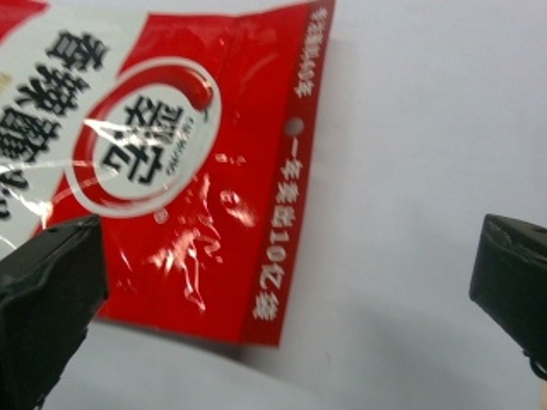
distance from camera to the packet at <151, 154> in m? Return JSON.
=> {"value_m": 0.154}
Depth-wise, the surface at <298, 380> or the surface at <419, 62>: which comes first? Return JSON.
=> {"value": "surface at <298, 380>"}
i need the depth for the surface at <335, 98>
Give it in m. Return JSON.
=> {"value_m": 0.176}
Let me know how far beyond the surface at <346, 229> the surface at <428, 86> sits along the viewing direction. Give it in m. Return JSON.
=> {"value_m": 0.034}
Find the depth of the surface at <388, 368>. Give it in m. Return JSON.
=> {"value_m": 0.122}
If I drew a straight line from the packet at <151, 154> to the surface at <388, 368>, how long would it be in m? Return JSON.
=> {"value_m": 0.120}
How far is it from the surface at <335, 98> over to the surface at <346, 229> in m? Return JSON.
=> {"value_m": 0.067}
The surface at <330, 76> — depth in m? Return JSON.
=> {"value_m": 0.183}
